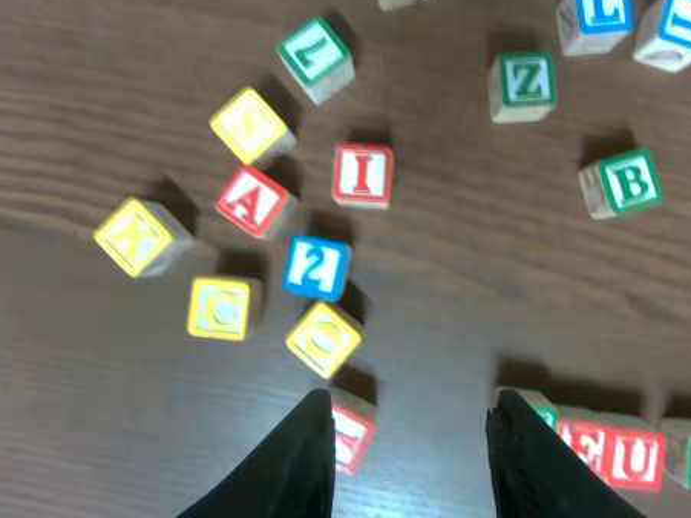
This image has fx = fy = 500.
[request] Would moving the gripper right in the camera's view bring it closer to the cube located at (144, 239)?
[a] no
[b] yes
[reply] [a] no
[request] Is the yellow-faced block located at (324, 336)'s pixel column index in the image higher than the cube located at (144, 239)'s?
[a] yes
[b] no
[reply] [a] yes
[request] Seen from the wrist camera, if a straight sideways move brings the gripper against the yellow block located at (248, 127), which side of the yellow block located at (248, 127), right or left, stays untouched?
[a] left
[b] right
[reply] [a] left
